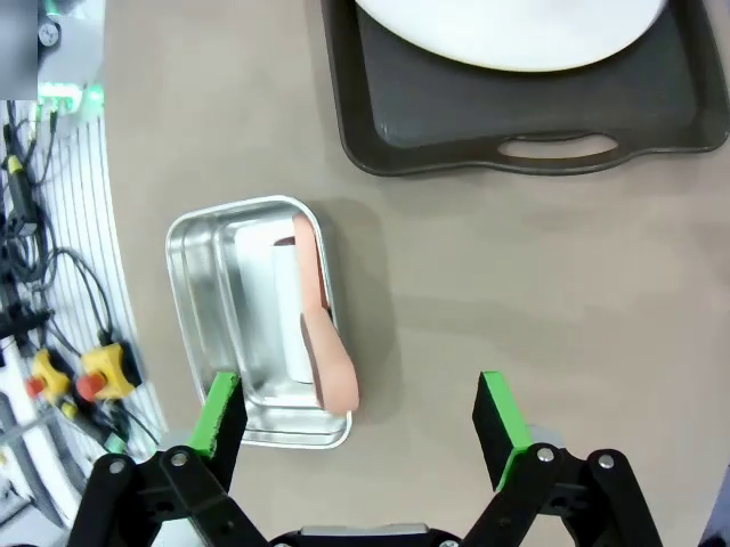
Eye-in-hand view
Operator: what depth is the shiny steel pan @ column 196, row 267 at
Robot: Around 31.4 centimeters
Operator: what depth is pixel column 710, row 121 at
Robot: Around 20.3 centimeters
Operator: what depth is the pink-handled white roller @ column 323, row 341 at
Robot: Around 19.5 centimeters
Operator: what depth is pixel column 566, row 505 at
Robot: Around 9.0 centimeters
Operator: what depth is pixel column 647, row 308 at
Robot: Around 26.1 centimeters
